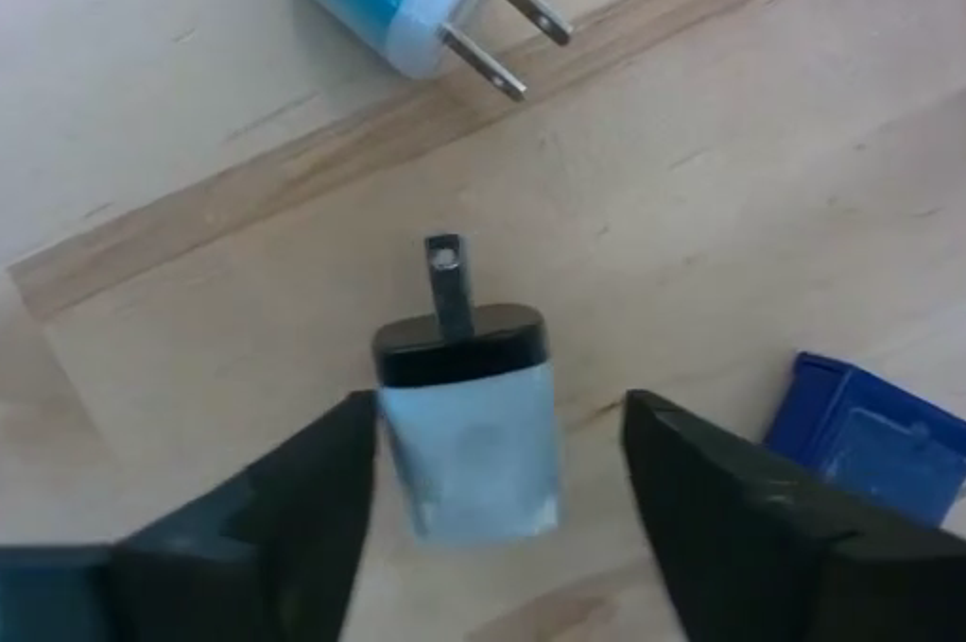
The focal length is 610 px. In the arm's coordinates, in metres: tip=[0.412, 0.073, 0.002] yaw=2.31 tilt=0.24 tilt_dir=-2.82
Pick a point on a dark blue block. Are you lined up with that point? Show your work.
Dark blue block: pixel (870, 433)
Where the gripper would land: (506, 414)
Gap right in the picture ~ 0.070 m
Gap up in the picture ~ -0.006 m
Picture right, in the arm's axes = (cos(yaw), sin(yaw)) = (cos(2.31), sin(2.31)) = (-0.674, 0.739)
Picture up, in the arm's axes = (-sin(yaw), cos(yaw)) = (-0.739, -0.674)
Move = gap right * picture right + gap up * picture up = 0.070 * (-0.674, 0.739) + (-0.006) * (-0.739, -0.674) = (-0.043, 0.056) m
New position = tip + move = (0.412, 0.073) + (-0.043, 0.056) = (0.369, 0.129) m
Length of the move = sqrt((-0.043)**2 + 0.056**2) = 0.071 m
Lined up (within 0.02 m)? 0.071 >= 0.02, so no
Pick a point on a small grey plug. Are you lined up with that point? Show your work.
Small grey plug: pixel (469, 433)
Where the gripper would land: (506, 414)
Gap right in the picture ~ -0.009 m
Gap up in the picture ~ 0.001 m
Picture right, in the arm's axes = (cos(yaw), sin(yaw)) = (cos(2.31), sin(2.31)) = (-0.674, 0.739)
Picture up, in the arm's axes = (-sin(yaw), cos(yaw)) = (-0.739, -0.674)
Move = gap right * picture right + gap up * picture up = -0.009 * (-0.674, 0.739) + 0.001 * (-0.739, -0.674) = (0.005, -0.007) m
New position = tip + move = (0.412, 0.073) + (0.005, -0.007) = (0.417, 0.066) m
Length of the move = sqrt(0.005**2 + (-0.007)**2) = 0.009 m
Lined up (within 0.02 m)? 0.009 < 0.02, so yes
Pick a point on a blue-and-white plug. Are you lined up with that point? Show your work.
Blue-and-white plug: pixel (405, 0)
Where the gripper would land: (506, 414)
Gap right in the picture ~ -0.017 m
Gap up in the picture ~ 0.066 m
Picture right, in the arm's axes = (cos(yaw), sin(yaw)) = (cos(2.31), sin(2.31)) = (-0.674, 0.739)
Picture up, in the arm's axes = (-sin(yaw), cos(yaw)) = (-0.739, -0.674)
Move = gap right * picture right + gap up * picture up = -0.017 * (-0.674, 0.739) + 0.066 * (-0.739, -0.674) = (-0.037, -0.057) m
New position = tip + move = (0.412, 0.073) + (-0.037, -0.057) = (0.375, 0.016) m
Length of the move = sqrt((-0.037)**2 + (-0.057)**2) = 0.068 m
Lined up (within 0.02 m)? 0.068 >= 0.02, so no
